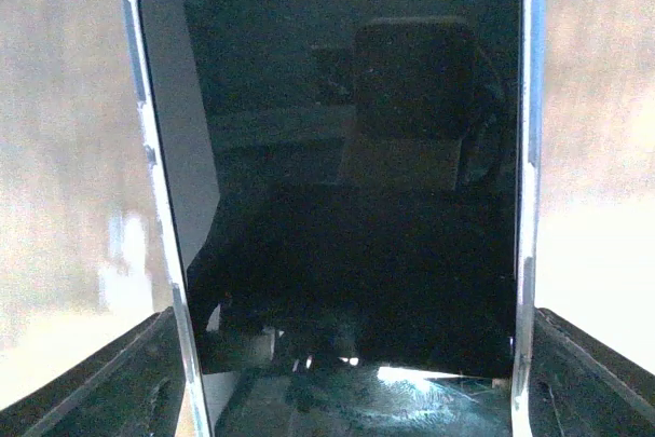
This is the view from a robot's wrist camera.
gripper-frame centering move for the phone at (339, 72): 0.3 cm left, 5.6 cm up
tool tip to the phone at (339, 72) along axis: 1.1 cm
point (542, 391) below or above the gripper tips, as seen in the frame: below
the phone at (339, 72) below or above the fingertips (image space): above
